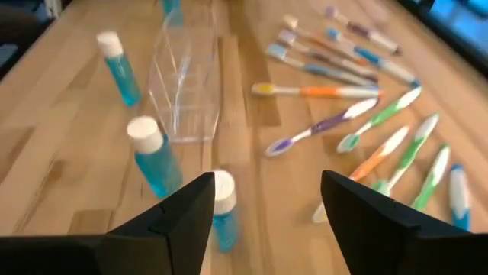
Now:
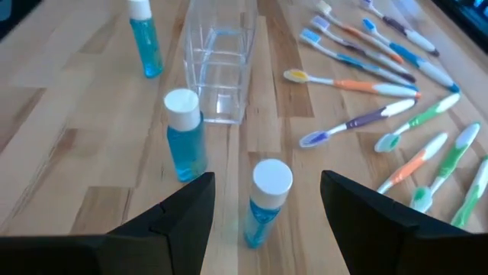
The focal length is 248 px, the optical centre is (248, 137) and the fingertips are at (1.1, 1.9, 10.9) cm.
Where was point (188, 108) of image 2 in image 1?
[147, 134]
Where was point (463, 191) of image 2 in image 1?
[422, 180]
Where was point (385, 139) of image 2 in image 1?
[345, 140]
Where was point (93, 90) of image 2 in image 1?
[79, 122]
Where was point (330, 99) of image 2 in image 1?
[297, 107]
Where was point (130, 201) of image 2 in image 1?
[112, 221]
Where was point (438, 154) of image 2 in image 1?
[399, 147]
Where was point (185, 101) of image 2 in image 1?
[145, 128]
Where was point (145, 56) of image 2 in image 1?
[123, 87]
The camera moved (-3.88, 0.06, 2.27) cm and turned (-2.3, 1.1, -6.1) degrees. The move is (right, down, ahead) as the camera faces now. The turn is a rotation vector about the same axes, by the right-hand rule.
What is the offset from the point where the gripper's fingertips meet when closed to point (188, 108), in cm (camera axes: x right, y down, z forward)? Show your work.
Match in image 1: (147, 134)
Lens distortion: small
With the camera's turn undone = (147, 134) rotated by (2.3, -1.1, 6.1) degrees = (143, 113)
Disparity in x = 143 - 188 = -45 px
Pixels from centre = 143 - 248 = -105 px
Depth = (focal length × move right - pixels from centre × move ahead) / disparity = (248 × (-3.88) - (-105) × 2.27) / (-45) = (-962.24 - (-238.35)) / (-45) = -723.89 / (-45) = 16.1 cm
Right of the camera = (x - centre x) × depth / focal length = (188 - 248) × 16.1 / 248 = -3.9 cm
Down from the camera = (y - centre y) × depth / focal length = (108 - 137) × 16.1 / 248 = -1.9 cm
From the fingertips = (right, down, depth) - fingertips = (-3.9, -1.9, 16.1) - (1.1, 1.9, 10.9) = (-5.0, -3.8, 5.2) cm
If I closed now, would that point be between the fingertips? no
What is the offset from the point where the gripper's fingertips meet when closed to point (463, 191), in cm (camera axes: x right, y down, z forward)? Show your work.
Match in image 1: (422, 180)
Lens distortion: small
With the camera's turn undone = (422, 180) rotated by (2.3, -1.1, 6.1) degrees = (409, 187)
Disparity in x = 409 - 463 = -54 px
Pixels from centre = 409 - 248 = 161 px
Depth = (focal length × move right - pixels from centre × move ahead) / disparity = (248 × (-3.88) - 161 × 2.27) / (-54) = (-962.24 - 365.47) / (-54) = -1327.71 / (-54) = 24.6 cm
Right of the camera ≈ 21.6 cm
Down from the camera ≈ 5.4 cm
From the fingertips = (right, down, depth) - fingertips = (21.6, 5.4, 24.6) - (1.1, 1.9, 10.9) = (20.5, 3.5, 13.7) cm
If I closed now, would that point be between the fingertips? no
